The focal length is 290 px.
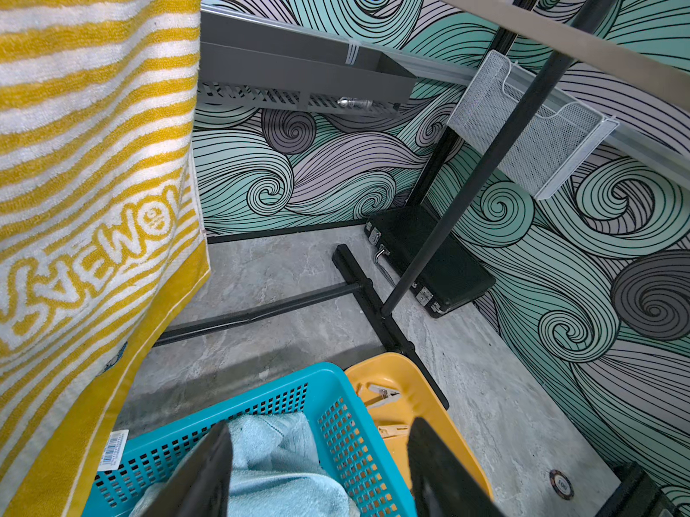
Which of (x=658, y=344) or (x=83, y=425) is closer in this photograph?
(x=83, y=425)

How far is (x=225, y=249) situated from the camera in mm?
626

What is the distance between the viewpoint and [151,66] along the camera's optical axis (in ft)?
0.668

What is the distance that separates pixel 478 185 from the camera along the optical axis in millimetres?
412

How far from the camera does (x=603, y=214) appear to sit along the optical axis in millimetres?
601

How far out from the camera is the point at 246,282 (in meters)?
0.586

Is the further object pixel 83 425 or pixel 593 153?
pixel 593 153

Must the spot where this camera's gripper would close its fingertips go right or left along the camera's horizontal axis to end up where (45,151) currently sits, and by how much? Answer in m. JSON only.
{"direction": "left", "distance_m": 0.149}

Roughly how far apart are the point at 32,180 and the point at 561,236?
812 millimetres

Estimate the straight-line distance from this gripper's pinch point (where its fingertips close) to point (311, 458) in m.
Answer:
0.384

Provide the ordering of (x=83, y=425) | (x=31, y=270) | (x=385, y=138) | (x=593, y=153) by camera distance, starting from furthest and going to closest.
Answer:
1. (x=385, y=138)
2. (x=593, y=153)
3. (x=83, y=425)
4. (x=31, y=270)

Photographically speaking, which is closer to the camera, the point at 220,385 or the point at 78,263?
the point at 78,263

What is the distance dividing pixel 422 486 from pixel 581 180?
2.388ft

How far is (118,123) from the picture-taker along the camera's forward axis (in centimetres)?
18.9

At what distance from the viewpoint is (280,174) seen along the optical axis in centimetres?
65.4

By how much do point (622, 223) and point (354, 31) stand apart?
23.28 inches

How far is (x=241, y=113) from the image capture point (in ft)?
1.721

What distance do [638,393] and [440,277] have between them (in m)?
0.405

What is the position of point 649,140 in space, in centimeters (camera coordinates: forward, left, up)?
(52.5, -49.4, 18.0)

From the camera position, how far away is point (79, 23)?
5.52 inches

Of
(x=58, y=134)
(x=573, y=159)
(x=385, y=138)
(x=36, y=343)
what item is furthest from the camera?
(x=385, y=138)

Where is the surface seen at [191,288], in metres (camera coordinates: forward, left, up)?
(0.416, 0.232, -0.042)

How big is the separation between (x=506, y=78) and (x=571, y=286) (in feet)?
1.407

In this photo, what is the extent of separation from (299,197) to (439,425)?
1.765 feet

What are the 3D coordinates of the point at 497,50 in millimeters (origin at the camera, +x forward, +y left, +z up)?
(690, -336, 435)

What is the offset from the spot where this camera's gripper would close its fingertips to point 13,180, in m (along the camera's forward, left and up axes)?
(0.037, 0.157, 0.089)

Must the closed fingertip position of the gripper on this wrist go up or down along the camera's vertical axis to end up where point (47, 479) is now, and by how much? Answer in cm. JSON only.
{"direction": "down", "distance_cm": 13.2}
